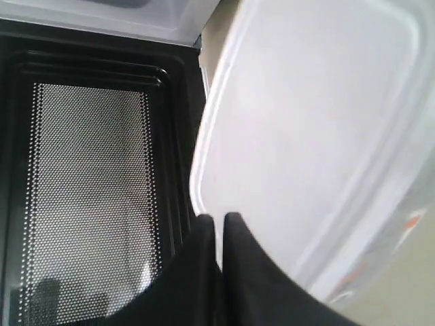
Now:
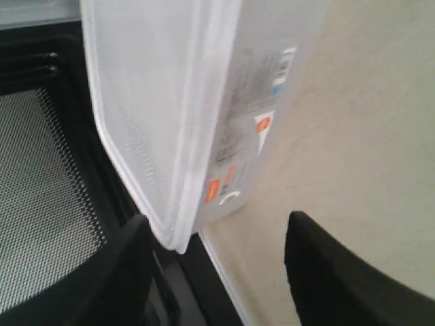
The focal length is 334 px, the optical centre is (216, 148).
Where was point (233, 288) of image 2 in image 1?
hidden
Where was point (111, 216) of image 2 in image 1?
[165, 214]
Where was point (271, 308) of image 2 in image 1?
out of view
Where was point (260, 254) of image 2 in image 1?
hidden
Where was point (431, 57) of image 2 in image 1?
out of view
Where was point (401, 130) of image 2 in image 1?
[431, 240]
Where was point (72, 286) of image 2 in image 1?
on the gripper
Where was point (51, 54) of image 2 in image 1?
[161, 69]
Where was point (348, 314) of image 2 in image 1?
on the gripper
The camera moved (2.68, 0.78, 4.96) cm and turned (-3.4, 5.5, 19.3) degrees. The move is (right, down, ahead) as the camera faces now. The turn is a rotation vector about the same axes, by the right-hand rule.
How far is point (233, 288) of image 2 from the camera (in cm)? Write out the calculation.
In image 1: hidden, so can't triangulate
Depth by eye: about 27.7 cm
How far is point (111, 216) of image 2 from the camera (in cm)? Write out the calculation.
In image 1: (165, 214)
Lens distortion: small
Corrected for the turn = (165, 214) rotated by (3.4, -5.5, -19.3) degrees = (155, 213)
Disparity in x = 155 - 111 = 44 px
Pixels from centre = 155 - 216 = -61 px
Depth = (focal length * move right - pixels from centre * move ahead) / disparity = (334 * 2.68 - (-61) * 4.96) / 44 = (895.12 - (-302.56)) / 44 = 1197.68 / 44 = 27.2 cm
